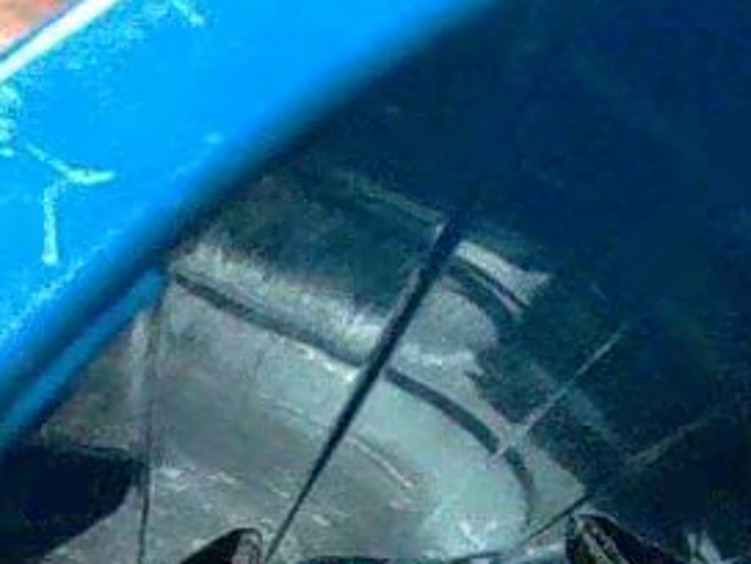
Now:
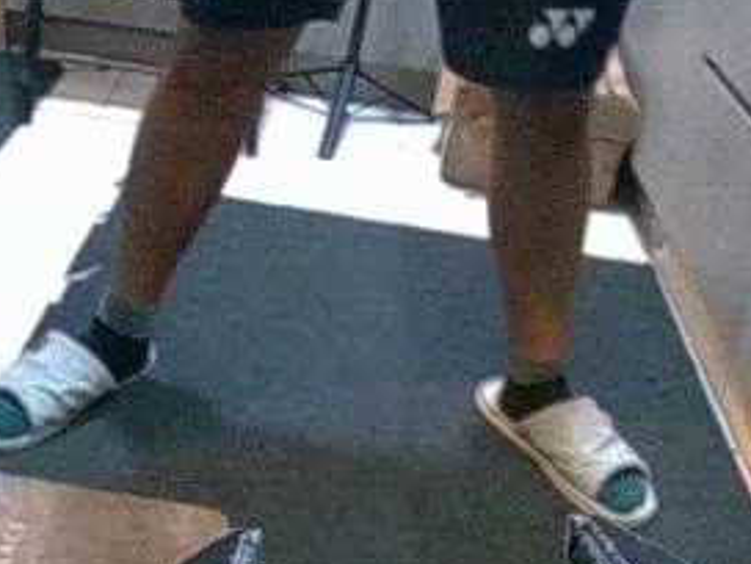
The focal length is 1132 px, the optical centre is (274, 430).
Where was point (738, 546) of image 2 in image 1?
out of view
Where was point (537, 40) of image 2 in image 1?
out of view
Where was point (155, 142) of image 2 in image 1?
out of view
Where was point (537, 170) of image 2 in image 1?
out of view
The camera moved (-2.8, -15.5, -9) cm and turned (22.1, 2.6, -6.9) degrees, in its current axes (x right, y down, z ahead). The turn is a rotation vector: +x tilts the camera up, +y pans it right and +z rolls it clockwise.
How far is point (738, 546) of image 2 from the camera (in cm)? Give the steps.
Match in image 1: out of view, so can't triangulate
Estimated depth ≈ 123.3 cm
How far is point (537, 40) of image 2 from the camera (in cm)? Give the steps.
Match in image 1: out of view, so can't triangulate
Estimated depth ≈ 99.6 cm
